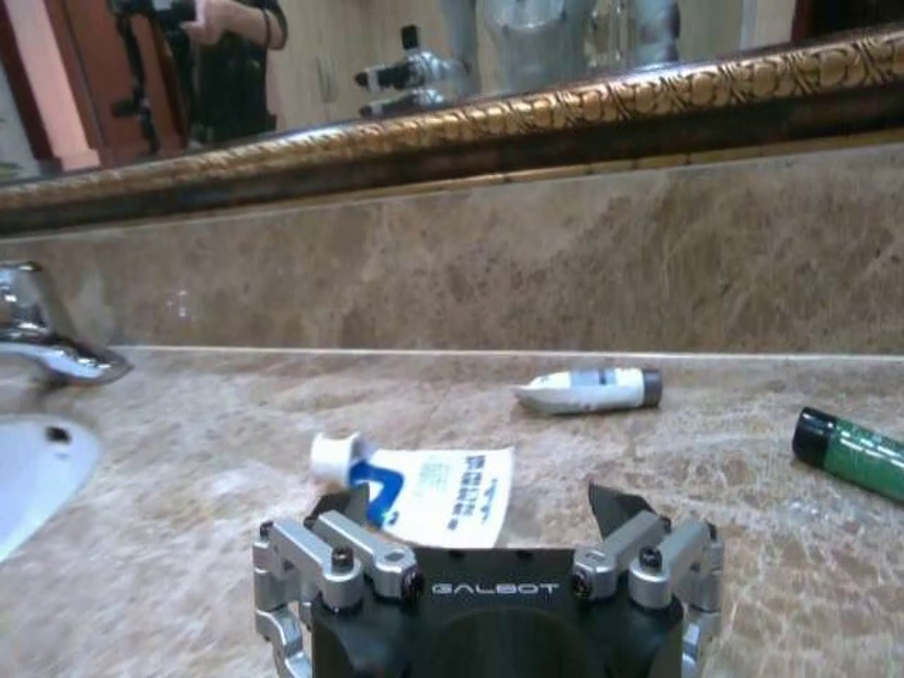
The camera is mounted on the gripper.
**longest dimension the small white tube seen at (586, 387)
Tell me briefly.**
Judging from the image, the small white tube seen at (586, 387) is about 10.8 centimetres long.

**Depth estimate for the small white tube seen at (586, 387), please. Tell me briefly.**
Looking through the camera, the small white tube seen at (586, 387) is about 34.6 centimetres away.

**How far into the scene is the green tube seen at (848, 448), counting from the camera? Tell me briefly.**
The estimated depth of the green tube seen at (848, 448) from the camera is 25.8 centimetres.

